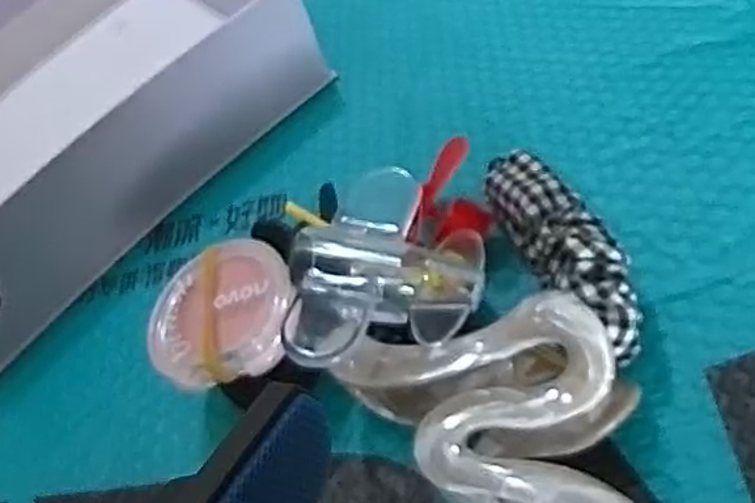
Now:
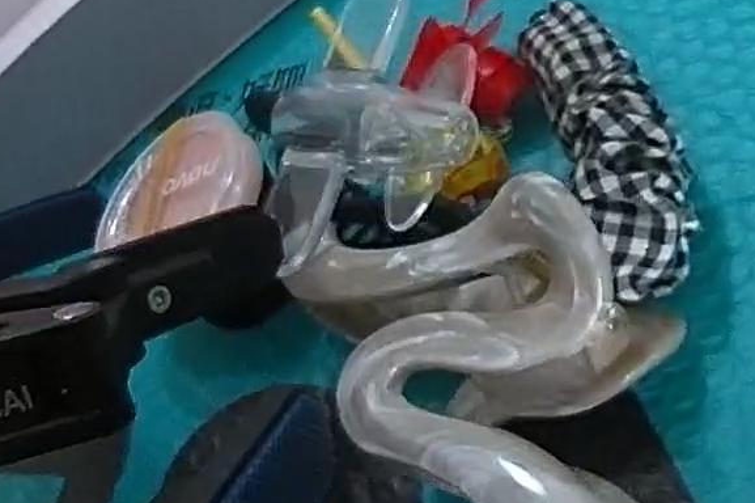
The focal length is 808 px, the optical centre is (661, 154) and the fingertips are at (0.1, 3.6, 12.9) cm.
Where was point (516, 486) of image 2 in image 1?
[567, 494]
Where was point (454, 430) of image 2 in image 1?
[516, 468]
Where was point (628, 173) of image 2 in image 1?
[599, 283]
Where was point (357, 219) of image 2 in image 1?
[384, 323]
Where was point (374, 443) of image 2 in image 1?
[458, 484]
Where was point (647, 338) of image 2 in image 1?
[621, 398]
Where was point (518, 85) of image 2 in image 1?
[486, 218]
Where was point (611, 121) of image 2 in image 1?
[582, 247]
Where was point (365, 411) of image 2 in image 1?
[446, 462]
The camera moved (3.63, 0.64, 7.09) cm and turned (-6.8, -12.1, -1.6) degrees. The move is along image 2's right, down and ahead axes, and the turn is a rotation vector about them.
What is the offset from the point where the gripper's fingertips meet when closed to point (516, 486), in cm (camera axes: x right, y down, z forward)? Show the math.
Same point in image 1: (567, 494)
Lens distortion: noticeable, but triangulation still works here
Without the rotation = (567, 494) rotated by (6.8, 12.1, 1.6) degrees = (731, 385)
Parallax in x = 731 − 516 = 215 px
Pixels from centre = 731 − 661 = 70 px
Depth = (focal length × move right − pixels from centre × move ahead) / parallax = (808 × 3.63 − 70 × 7.09) / 215 = (2933.04 − 496.3) / 215 = 2436.74 / 215 = 11.3 cm
Right of the camera ≈ -2.2 cm
Down from the camera ≈ 5.0 cm
Offset = (right, down, depth) − fingertips = (-2.2, 5.0, 11.3) − (0.1, 3.6, 12.9) = (-2.3, 1.4, -1.6) cm
Between the fingers? maybe
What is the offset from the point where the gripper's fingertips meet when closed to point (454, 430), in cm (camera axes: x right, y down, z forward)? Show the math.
Same point in image 1: (516, 468)
Lens distortion: noticeable, but triangulation still works here
Without the rotation = (516, 468) rotated by (6.8, 12.1, 1.6) degrees = (684, 356)
Parallax in x = 684 − 454 = 230 px
Pixels from centre = 684 − 661 = 23 px
Depth = (focal length × move right − pixels from centre × move ahead) / parallax = (808 × 3.63 − 23 × 7.09) / 230 = (2933.04 − 163.07) / 230 = 2769.97 / 230 = 12.0 cm
Right of the camera ≈ -3.3 cm
Down from the camera ≈ 4.4 cm
Offset = (right, down, depth) − fingertips = (-3.3, 4.4, 12.0) − (0.1, 3.6, 12.9) = (-3.4, 0.8, -0.9) cm
Between the fingers? maybe
